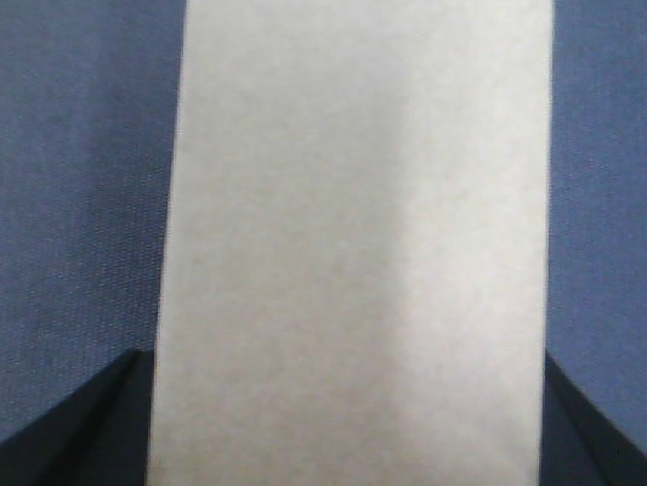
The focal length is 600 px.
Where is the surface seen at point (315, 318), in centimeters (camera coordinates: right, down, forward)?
(-0.1, 1.0, 7.8)

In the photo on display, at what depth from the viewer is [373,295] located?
0.256 ft

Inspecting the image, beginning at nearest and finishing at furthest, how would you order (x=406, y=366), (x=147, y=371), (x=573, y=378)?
(x=406, y=366) → (x=147, y=371) → (x=573, y=378)

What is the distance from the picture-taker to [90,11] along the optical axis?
269 millimetres

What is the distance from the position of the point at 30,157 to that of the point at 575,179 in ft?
0.797

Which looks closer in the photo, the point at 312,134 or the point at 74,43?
the point at 312,134

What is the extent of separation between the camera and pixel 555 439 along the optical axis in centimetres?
8.4

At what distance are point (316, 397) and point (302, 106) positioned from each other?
3.8cm

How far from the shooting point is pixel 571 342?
263mm

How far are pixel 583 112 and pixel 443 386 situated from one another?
239 millimetres

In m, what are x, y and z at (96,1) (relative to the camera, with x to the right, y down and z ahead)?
(-0.103, -0.110, 0.270)

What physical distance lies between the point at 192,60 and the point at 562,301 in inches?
8.97

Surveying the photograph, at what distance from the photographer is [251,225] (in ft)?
0.260

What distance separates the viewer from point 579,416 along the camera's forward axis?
0.088 meters

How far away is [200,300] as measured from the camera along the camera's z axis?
79 millimetres

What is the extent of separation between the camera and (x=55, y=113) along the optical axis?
0.263 m

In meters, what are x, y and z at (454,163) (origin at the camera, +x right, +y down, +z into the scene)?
(0.018, -0.011, 0.080)

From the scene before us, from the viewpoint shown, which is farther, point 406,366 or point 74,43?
point 74,43

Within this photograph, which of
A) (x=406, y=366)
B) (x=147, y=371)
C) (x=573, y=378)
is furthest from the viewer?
(x=573, y=378)

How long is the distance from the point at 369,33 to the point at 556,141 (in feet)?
0.621

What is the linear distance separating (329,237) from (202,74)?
1.12 inches

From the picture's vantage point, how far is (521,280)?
8.0 centimetres
